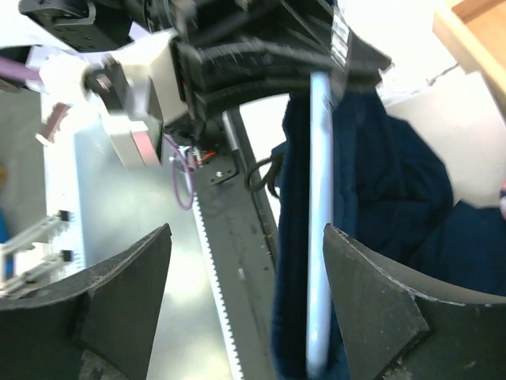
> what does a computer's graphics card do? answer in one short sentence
it processes and renders the images shown on the screen.
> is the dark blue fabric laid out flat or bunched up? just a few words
bunched up and hanging
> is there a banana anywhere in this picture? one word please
no
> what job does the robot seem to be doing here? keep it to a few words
handling a dark blue cloth
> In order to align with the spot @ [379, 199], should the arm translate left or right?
Right, as far as I can tell.
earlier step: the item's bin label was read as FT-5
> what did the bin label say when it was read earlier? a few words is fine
it said FT-5
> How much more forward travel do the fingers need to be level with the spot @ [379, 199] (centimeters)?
15.9 cm forward.
